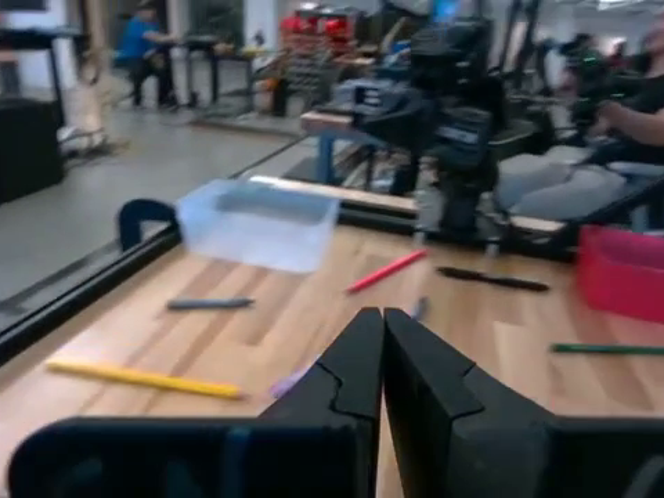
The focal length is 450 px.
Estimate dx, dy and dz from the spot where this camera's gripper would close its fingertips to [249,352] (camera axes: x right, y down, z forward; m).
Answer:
(-0.090, 0.075, 0.308)

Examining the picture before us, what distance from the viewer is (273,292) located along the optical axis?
1.696 feet

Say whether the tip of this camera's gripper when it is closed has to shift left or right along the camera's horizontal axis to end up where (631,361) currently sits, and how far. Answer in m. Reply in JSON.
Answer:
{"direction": "right", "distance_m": 0.291}

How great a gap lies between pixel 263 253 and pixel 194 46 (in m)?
4.952

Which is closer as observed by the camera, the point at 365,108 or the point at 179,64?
the point at 365,108

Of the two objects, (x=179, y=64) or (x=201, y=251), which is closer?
(x=201, y=251)

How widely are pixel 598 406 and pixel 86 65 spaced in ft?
14.624

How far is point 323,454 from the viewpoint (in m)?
0.035

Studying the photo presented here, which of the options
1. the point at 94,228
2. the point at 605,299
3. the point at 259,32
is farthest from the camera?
the point at 259,32

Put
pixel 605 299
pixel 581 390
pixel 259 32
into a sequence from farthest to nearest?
pixel 259 32, pixel 605 299, pixel 581 390

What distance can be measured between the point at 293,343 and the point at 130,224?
332 mm

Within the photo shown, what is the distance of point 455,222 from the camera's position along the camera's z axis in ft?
2.228

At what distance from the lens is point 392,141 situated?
21.49 inches

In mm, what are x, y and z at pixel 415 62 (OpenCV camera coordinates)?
(94, -210, 502)

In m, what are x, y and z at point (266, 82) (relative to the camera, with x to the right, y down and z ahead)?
(-0.716, -1.819, 4.926)

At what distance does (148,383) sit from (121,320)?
0.104m

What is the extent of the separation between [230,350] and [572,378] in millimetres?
322

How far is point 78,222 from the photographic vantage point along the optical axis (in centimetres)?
272.1

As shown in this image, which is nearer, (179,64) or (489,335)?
(489,335)

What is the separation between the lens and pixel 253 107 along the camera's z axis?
16.785 ft

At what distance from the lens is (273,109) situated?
5069mm

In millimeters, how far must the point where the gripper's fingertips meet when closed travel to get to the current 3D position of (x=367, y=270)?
478

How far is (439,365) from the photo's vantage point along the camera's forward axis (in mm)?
73

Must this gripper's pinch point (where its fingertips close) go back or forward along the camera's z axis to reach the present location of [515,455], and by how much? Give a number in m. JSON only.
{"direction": "back", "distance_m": 0.068}

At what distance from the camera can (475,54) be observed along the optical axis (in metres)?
0.495

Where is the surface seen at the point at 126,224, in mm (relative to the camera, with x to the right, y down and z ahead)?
(-283, -33, 625)

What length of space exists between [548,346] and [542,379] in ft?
0.198
